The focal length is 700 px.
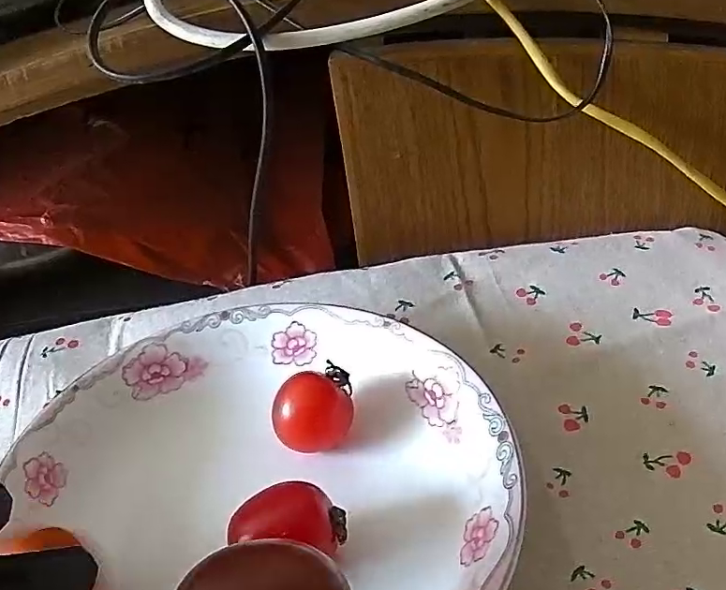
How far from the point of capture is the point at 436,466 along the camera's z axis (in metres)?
0.227

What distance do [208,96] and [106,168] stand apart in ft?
0.361

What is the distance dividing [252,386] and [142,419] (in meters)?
0.046

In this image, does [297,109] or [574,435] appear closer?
[574,435]

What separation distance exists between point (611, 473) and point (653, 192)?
15.6 cm

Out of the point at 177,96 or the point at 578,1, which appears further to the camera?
the point at 177,96

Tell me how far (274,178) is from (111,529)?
0.295 meters

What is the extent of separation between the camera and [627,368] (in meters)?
0.268

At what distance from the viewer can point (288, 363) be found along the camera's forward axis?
275mm

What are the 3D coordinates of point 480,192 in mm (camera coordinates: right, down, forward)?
(56, -51, 331)

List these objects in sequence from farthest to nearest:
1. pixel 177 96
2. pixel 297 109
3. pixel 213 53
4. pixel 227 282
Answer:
pixel 297 109, pixel 177 96, pixel 227 282, pixel 213 53

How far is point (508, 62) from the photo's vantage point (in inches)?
11.44

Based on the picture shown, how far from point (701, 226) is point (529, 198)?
0.092 metres

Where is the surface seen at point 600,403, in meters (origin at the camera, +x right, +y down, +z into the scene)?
(0.093, 0.038, 0.257)

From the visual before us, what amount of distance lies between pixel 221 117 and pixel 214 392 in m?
0.265

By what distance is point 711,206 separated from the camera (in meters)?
0.320

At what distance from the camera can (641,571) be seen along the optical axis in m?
0.198

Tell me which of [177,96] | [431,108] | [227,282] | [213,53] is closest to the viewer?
[213,53]

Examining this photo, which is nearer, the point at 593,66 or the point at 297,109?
the point at 593,66

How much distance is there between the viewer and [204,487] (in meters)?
0.240

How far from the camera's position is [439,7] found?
0.265 metres

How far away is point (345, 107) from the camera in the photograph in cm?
31.1

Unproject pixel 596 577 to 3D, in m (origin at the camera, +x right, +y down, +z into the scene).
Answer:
(0.076, 0.084, 0.199)
